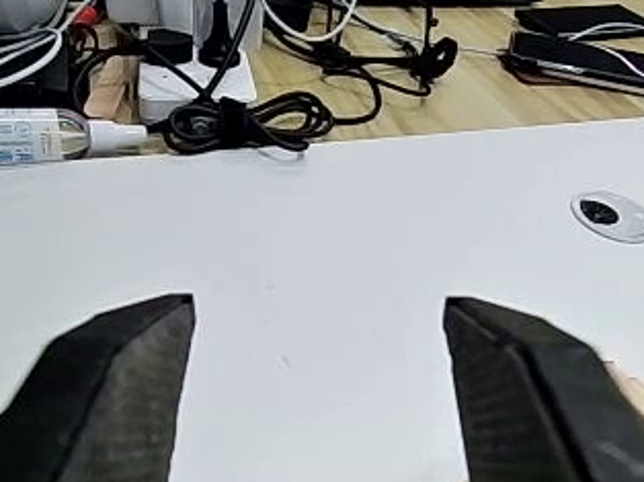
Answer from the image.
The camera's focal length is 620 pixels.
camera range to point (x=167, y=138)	446 mm
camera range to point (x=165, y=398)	85 mm
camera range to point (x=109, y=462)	66 mm
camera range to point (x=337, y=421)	282 mm
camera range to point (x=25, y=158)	407 mm
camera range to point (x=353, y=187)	438 mm
